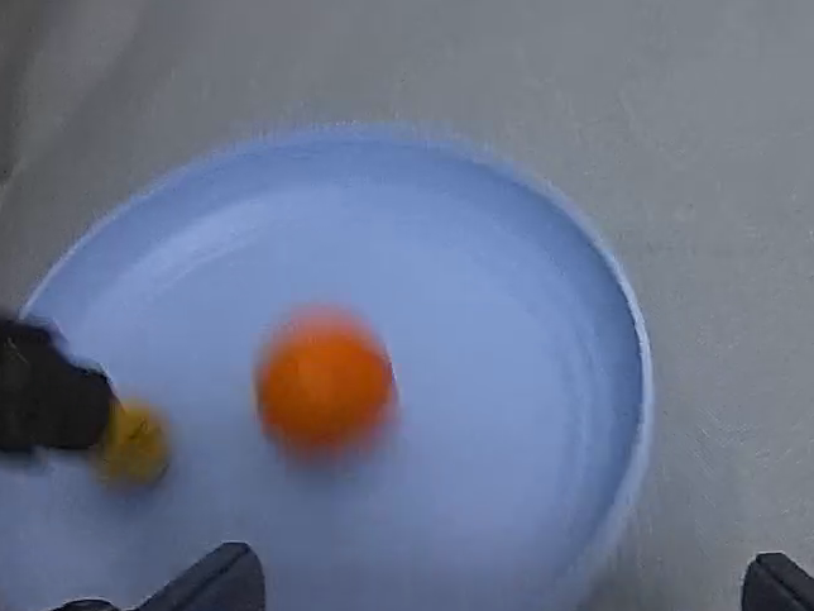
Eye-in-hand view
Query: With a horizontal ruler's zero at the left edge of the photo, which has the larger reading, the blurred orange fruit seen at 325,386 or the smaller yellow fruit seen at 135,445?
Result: The blurred orange fruit.
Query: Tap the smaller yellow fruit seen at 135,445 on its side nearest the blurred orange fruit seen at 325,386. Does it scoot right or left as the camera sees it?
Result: Left.
